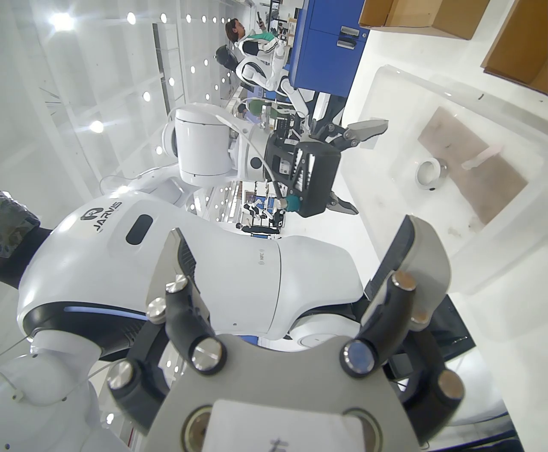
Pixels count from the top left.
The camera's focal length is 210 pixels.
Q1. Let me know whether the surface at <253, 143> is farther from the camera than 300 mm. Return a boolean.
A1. False

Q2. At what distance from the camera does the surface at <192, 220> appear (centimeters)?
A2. 43

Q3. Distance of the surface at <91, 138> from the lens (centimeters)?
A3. 302

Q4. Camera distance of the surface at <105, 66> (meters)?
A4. 2.94

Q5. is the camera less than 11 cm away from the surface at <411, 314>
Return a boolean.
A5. True

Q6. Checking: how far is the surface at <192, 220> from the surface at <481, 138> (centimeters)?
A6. 49

